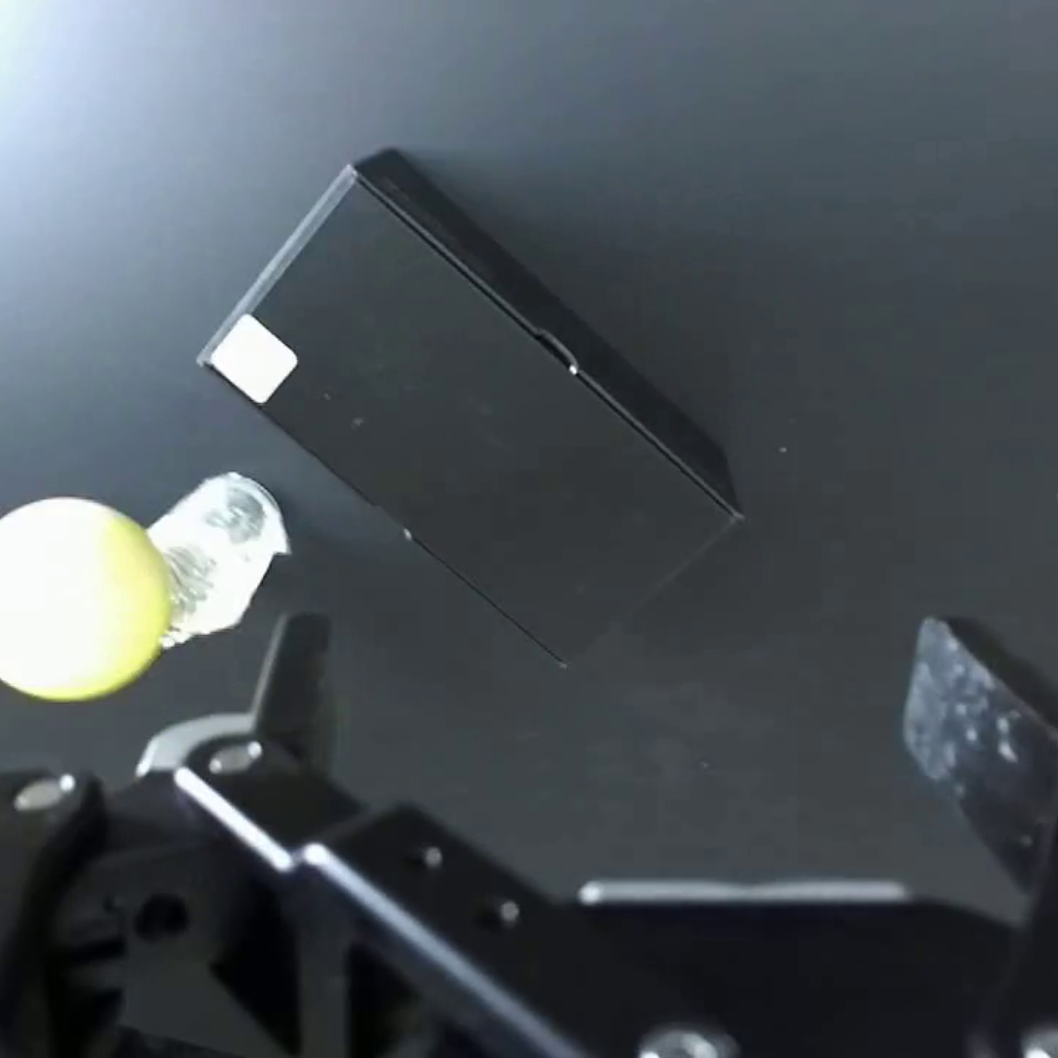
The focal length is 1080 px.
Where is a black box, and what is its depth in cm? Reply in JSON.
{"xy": [482, 410], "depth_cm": 41.9}
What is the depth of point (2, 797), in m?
0.106
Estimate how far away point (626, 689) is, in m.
0.550
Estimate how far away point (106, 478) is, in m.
0.549
